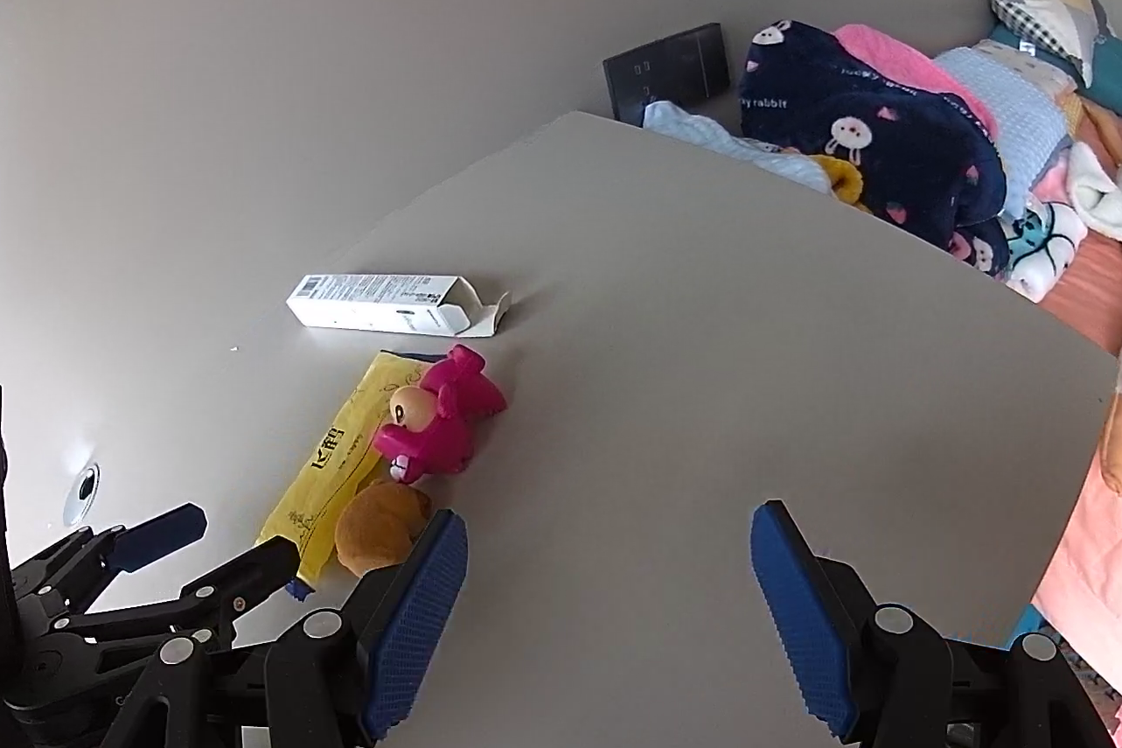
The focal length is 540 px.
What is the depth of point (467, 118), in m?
0.41
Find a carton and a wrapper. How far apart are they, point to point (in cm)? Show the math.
Carton: pixel (381, 304), depth ≈ 28.9 cm
Wrapper: pixel (337, 457), depth ≈ 23.3 cm
Offset in the image plane ≈ 8.1 cm
Depth offset = 28.9 - 23.3 = 5.6 cm
Distance = sqrt(offset in the image plane^2 + depth offset^2) = sqrt(8.1^2 + 5.6^2) = 9.8 cm
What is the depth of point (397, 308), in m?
0.29
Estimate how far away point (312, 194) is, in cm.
36.4
